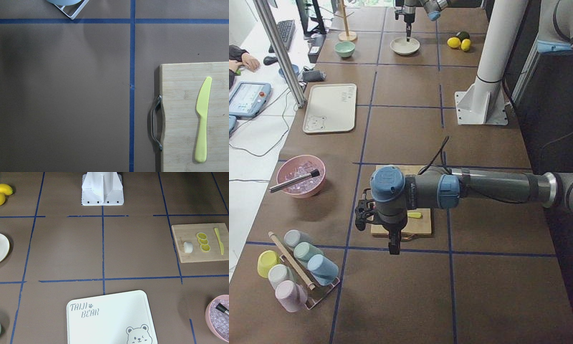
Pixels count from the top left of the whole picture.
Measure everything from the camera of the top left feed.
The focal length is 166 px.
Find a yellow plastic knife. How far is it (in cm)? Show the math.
Location: (202, 121)
Edges: (199, 162), (204, 79)
Apparent size = sqrt((204 - 199)^2 + (162 - 79)^2) = 83 px
True size: about 16.9 cm
Distance = focal length * true size / apparent size = 166 * 16.9 / 83 = 33.8 cm
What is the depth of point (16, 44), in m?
0.344
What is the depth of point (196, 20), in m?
0.342
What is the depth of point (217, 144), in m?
0.343
